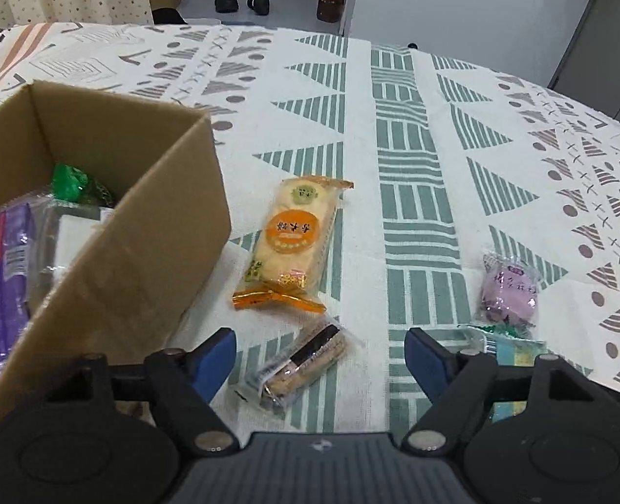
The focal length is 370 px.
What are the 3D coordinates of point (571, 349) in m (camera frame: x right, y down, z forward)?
(0.184, 0.070, 0.202)

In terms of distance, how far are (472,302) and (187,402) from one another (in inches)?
7.75

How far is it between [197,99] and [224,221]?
0.653ft

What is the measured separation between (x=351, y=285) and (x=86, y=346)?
0.154 meters

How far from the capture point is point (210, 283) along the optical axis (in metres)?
0.207

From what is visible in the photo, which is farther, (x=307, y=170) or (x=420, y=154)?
(x=420, y=154)

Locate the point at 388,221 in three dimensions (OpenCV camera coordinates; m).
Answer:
(0.056, -0.022, 0.255)

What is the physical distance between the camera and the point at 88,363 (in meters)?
0.083

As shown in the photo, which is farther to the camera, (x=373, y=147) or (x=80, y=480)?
(x=373, y=147)

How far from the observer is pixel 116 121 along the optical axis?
0.514 ft

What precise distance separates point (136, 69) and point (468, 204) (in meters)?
0.399

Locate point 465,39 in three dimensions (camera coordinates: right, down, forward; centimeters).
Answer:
(61.7, -85.1, 117.8)

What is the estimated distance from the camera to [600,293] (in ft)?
0.760

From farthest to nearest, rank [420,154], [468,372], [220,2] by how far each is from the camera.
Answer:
1. [220,2]
2. [420,154]
3. [468,372]

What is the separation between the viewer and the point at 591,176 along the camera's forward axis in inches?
12.65

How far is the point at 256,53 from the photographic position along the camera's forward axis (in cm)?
38.6

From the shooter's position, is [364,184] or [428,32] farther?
[428,32]

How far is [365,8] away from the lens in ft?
3.785

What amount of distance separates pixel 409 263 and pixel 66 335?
0.201 m

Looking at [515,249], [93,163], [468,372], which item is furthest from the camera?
[515,249]

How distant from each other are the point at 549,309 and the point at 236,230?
0.229 m

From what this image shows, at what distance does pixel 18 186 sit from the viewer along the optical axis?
17.1 centimetres

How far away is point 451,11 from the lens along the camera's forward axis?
3.580ft
